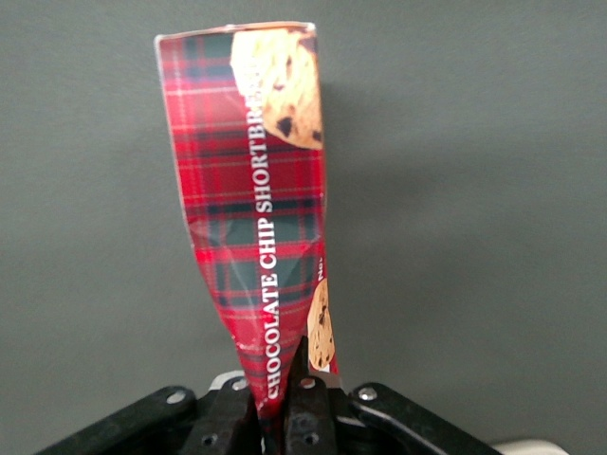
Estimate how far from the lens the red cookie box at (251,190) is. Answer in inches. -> Somewhere near 3.7 in.
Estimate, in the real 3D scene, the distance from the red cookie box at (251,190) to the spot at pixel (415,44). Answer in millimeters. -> roughly 149 mm
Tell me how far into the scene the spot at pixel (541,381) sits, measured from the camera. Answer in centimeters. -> Depth: 24.6 cm.
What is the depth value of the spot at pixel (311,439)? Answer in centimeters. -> About 8.4 cm from the camera.
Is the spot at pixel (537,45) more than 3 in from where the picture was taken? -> yes
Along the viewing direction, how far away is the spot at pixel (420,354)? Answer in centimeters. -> Approximately 23.8 cm.
